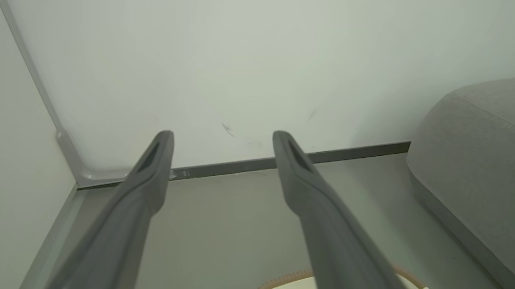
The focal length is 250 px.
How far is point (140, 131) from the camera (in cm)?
81.2
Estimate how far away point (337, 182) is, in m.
0.84
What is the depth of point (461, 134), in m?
0.52
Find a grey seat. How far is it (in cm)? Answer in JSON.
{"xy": [482, 151], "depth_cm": 47.7}
